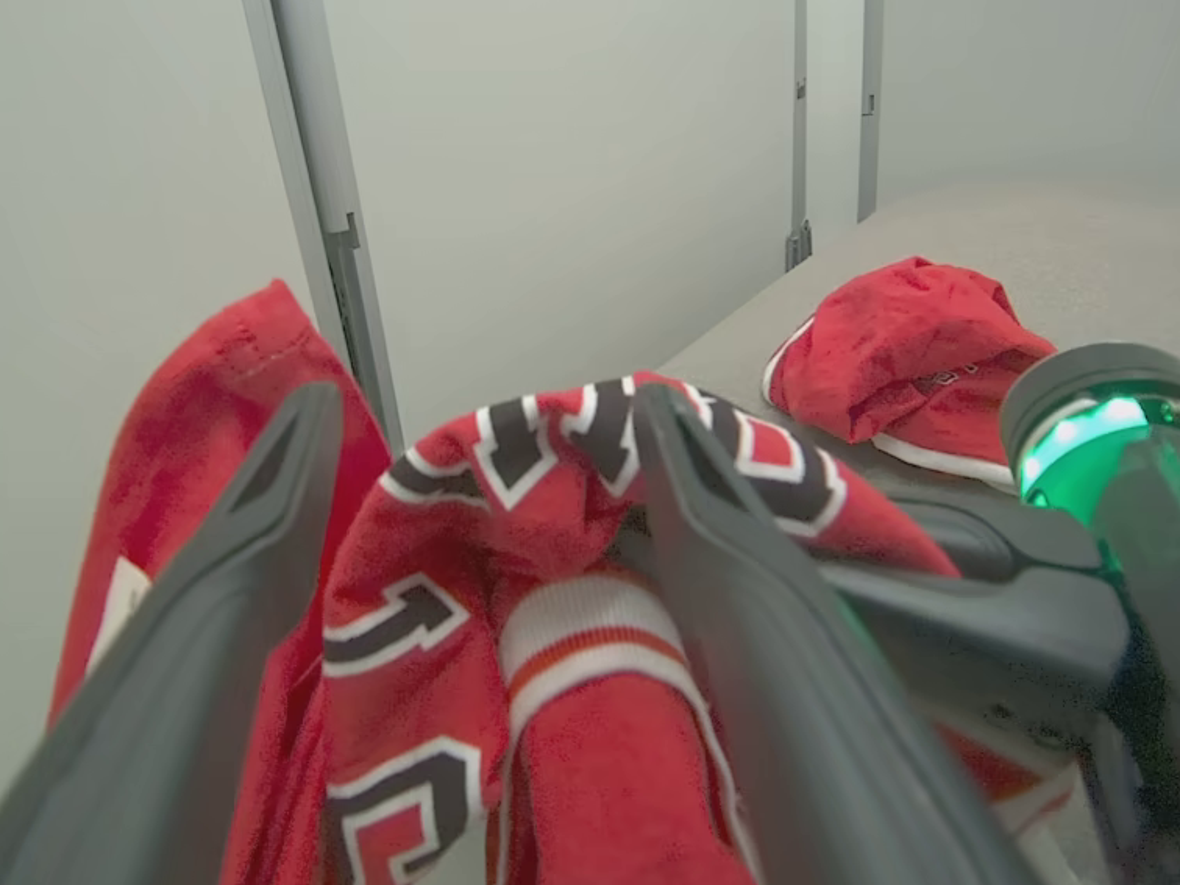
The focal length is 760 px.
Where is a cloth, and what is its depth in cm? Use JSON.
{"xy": [893, 372], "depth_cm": 41.7}
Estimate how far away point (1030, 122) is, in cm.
124.3
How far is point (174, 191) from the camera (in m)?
0.582
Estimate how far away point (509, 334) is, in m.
0.921
